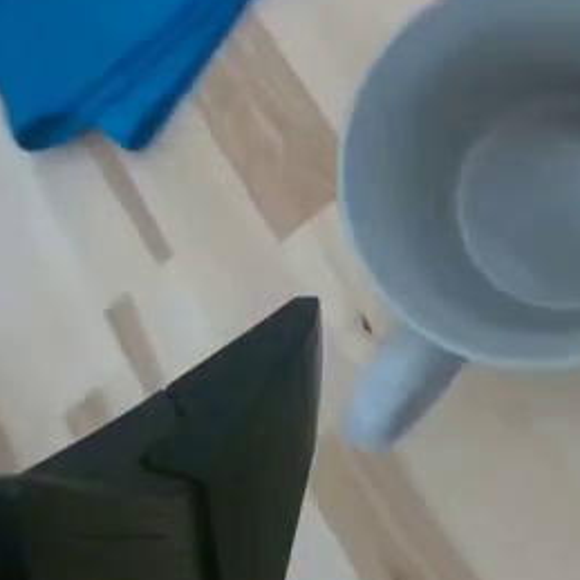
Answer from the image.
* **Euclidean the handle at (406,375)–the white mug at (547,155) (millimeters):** 118
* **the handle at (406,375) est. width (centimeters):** 2.1
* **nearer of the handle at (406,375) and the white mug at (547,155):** handle
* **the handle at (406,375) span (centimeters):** 3.4
